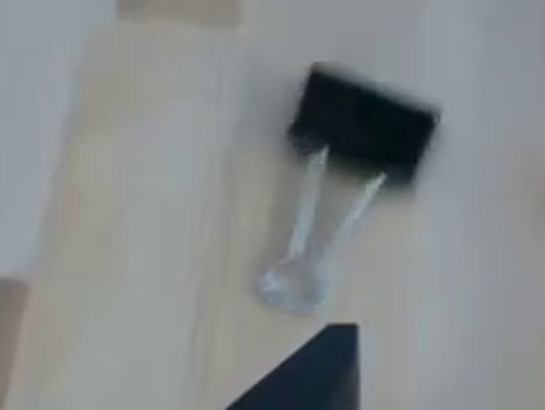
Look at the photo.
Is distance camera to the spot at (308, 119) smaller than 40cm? Yes.
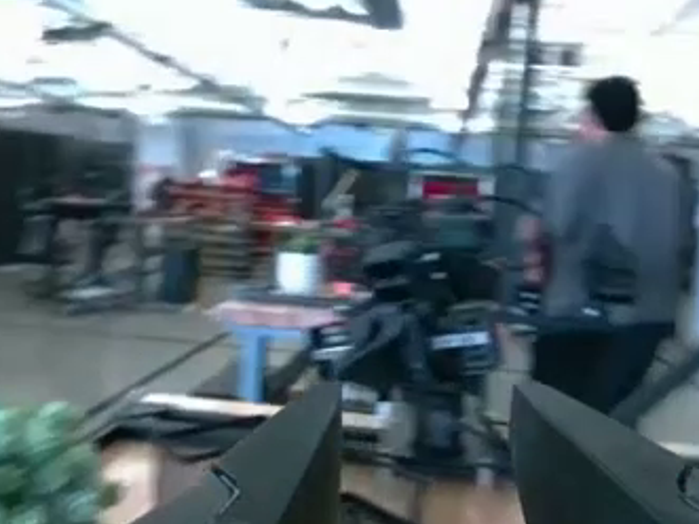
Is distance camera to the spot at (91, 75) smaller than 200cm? No.
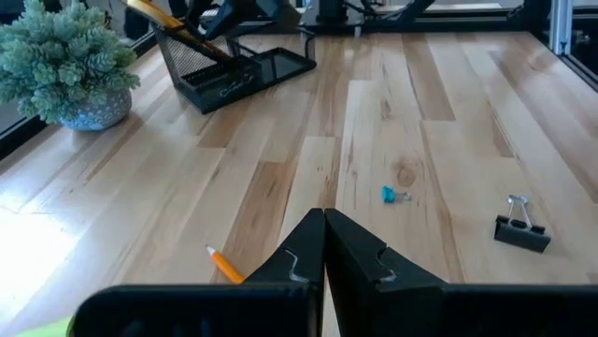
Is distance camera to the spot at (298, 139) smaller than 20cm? No.
